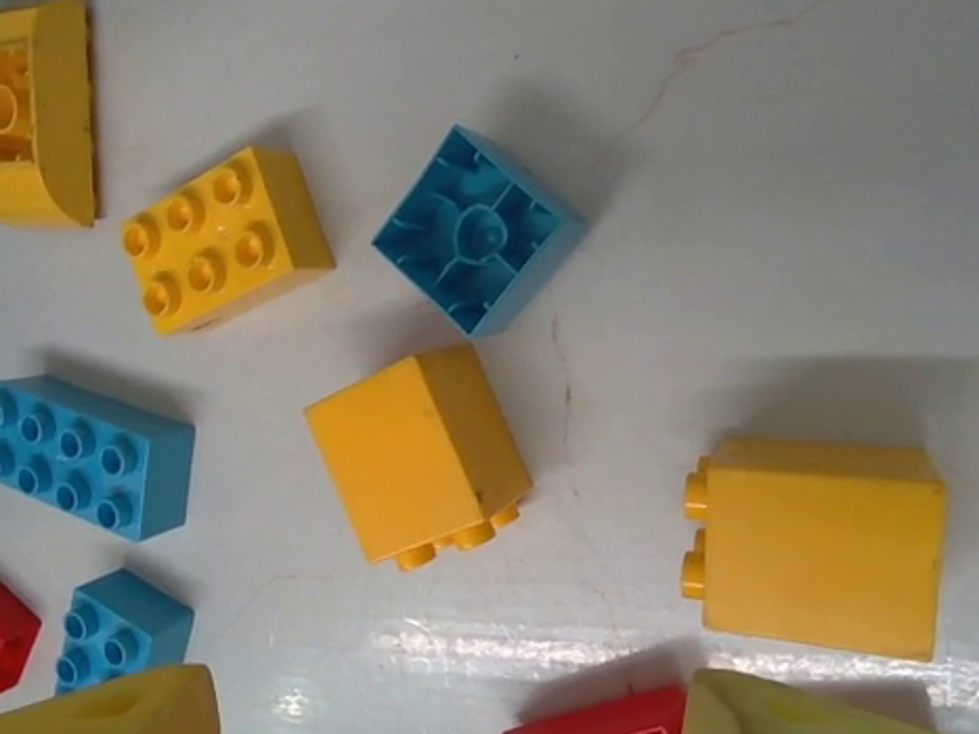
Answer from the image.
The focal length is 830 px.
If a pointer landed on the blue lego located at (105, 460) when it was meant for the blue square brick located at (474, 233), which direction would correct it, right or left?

Right.

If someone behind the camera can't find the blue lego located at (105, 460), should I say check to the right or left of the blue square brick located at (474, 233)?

Left.

